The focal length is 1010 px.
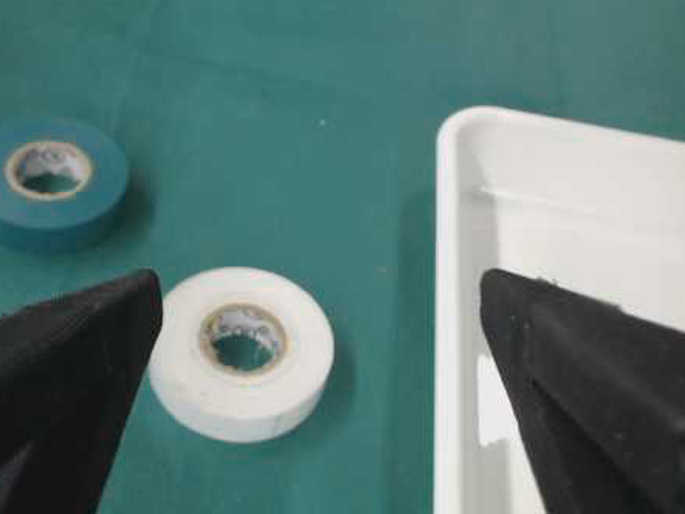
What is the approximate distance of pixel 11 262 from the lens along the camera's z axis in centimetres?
43.2

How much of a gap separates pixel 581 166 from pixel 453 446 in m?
0.200

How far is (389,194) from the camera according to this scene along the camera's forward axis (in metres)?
0.502

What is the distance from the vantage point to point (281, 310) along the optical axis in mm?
421

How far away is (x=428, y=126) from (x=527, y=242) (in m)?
0.088

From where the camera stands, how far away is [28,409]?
0.106 meters

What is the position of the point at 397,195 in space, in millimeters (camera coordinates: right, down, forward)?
(28, -31, 503)

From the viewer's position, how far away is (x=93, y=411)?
132 mm

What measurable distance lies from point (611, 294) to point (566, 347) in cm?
38.5

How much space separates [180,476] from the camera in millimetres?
383

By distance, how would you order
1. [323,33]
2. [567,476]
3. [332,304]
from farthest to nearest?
[323,33]
[332,304]
[567,476]

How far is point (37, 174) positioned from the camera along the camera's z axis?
461 millimetres

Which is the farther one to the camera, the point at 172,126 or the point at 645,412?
the point at 172,126

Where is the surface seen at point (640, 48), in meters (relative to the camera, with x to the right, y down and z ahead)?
(0.187, -0.131, 0.631)

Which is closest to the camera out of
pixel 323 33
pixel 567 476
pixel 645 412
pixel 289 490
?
pixel 645 412

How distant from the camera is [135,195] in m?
0.470

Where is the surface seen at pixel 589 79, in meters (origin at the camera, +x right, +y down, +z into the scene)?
(0.147, -0.106, 0.598)

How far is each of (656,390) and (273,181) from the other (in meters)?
0.405

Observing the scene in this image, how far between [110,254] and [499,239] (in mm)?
188

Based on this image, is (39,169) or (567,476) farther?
(39,169)

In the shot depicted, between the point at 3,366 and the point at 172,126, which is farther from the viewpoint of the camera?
the point at 172,126

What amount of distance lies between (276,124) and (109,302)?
396 mm

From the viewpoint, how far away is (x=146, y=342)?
0.492 ft
